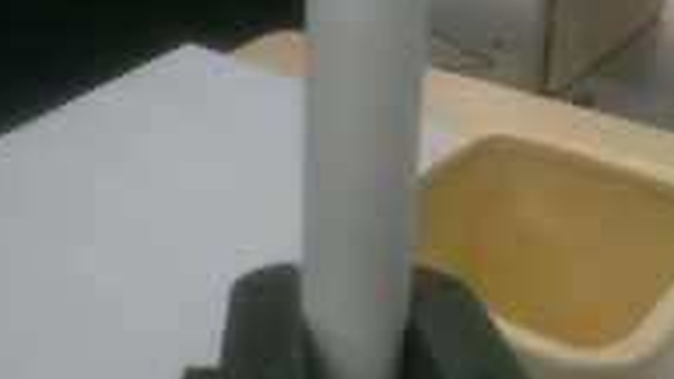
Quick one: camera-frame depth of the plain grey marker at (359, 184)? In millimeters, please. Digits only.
87

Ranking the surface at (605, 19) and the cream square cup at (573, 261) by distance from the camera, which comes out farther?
surface at (605, 19)

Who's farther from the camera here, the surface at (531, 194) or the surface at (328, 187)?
surface at (531, 194)

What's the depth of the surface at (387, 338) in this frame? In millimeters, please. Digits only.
90

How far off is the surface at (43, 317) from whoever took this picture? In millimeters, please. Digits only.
346

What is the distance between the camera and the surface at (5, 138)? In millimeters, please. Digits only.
498

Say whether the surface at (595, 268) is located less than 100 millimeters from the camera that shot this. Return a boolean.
false

